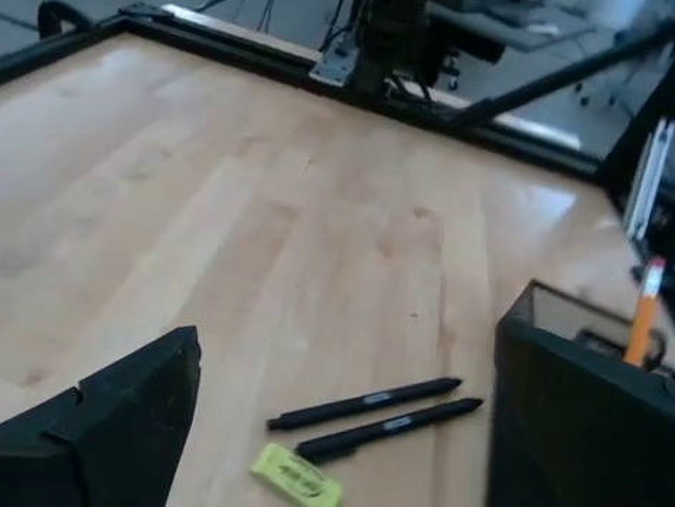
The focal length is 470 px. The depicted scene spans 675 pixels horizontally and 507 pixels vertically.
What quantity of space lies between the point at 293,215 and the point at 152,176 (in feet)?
0.444

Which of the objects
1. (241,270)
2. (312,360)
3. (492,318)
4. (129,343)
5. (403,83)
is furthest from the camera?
(403,83)

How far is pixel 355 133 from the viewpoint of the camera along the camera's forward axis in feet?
1.959

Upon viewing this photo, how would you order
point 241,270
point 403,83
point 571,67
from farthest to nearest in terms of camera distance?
point 403,83 > point 571,67 > point 241,270

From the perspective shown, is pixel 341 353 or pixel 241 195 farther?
pixel 241 195

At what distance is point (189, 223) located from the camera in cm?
38.5

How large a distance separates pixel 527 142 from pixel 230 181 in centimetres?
46.2

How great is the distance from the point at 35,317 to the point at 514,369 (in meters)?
0.289

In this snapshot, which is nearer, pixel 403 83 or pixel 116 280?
pixel 116 280

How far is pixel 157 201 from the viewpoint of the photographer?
39.5 cm

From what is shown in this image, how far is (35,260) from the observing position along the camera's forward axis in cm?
31.1

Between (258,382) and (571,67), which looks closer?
(258,382)

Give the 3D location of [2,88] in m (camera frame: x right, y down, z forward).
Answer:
(-0.350, -0.172, 0.458)

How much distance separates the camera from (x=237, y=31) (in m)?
0.748

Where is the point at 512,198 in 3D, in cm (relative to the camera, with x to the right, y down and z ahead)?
(21.0, -6.6, 58.1)

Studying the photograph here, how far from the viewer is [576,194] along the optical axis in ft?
2.101

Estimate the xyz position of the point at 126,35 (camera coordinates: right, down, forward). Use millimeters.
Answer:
(-302, -312, 643)

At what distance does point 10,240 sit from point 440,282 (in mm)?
343

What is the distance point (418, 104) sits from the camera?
26.52 inches

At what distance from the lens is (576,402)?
3.22 inches

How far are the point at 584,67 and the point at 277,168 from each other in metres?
0.404

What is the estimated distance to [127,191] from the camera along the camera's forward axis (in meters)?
0.393

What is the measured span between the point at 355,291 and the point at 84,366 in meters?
0.204
